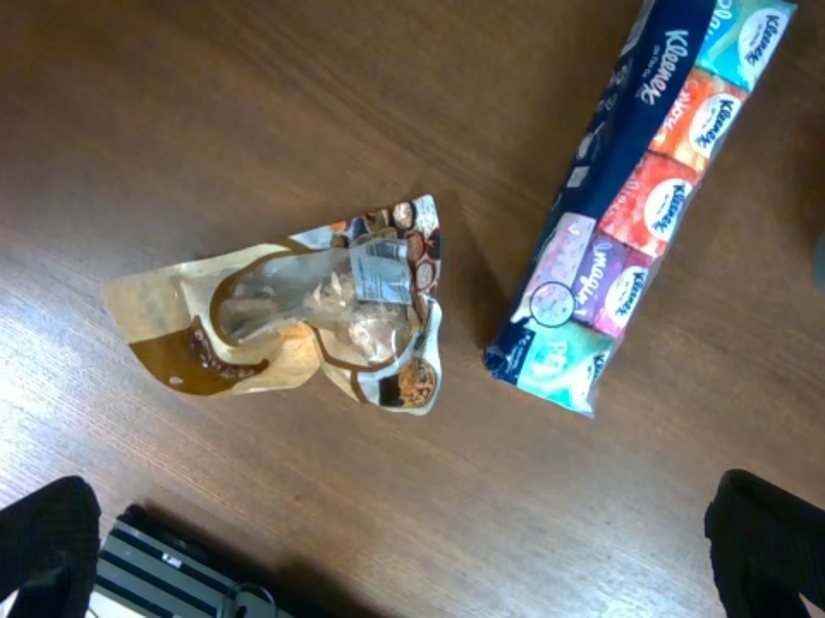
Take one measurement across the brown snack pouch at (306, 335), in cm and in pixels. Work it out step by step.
Actual span ≈ 17.6 cm
Edges: (156, 377), (435, 301)
Span in pixels = √((435 − 156)² + (377 − 301)²) = 289 px
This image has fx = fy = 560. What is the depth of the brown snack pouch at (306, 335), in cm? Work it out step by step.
Distance from the camera = focal length × actual span / span in pixels = 560 × 17.6 / 289 = 34.1 cm
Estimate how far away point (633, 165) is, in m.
0.32
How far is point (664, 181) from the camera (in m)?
0.32
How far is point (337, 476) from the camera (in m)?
0.41
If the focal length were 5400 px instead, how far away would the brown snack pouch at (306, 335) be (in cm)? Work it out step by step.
Distance from the camera = focal length × actual span / span in pixels = 5400 × 17.6 / 289 = 328.9 cm
